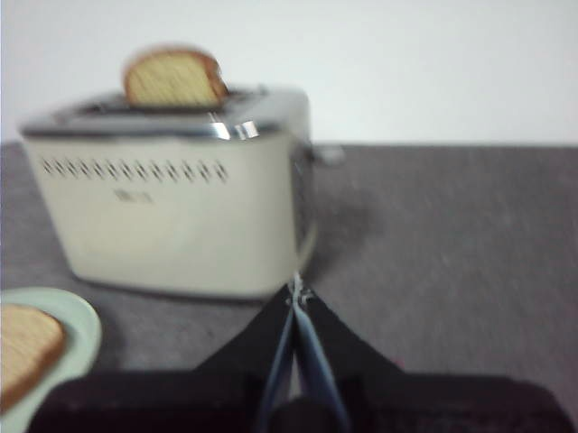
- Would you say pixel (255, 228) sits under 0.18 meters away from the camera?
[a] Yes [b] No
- [b] No
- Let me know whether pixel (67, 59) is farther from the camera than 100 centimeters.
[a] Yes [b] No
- [b] No
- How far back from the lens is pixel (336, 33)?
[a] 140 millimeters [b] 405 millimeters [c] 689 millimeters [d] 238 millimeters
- [c] 689 millimeters
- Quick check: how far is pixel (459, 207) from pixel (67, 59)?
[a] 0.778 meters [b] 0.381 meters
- [a] 0.778 meters
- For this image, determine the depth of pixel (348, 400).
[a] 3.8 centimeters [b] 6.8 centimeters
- [b] 6.8 centimeters
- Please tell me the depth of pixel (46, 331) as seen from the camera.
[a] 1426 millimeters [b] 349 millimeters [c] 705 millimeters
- [b] 349 millimeters
